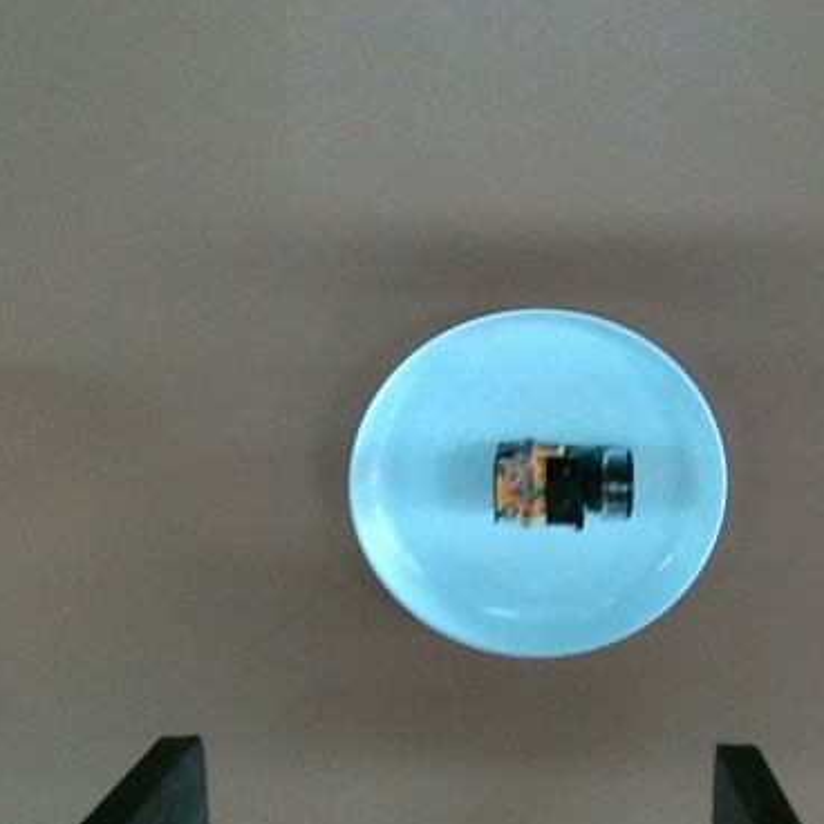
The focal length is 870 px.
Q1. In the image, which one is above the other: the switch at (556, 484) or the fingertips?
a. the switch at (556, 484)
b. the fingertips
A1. a

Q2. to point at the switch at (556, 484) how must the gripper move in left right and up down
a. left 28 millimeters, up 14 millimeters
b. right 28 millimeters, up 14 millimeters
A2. b

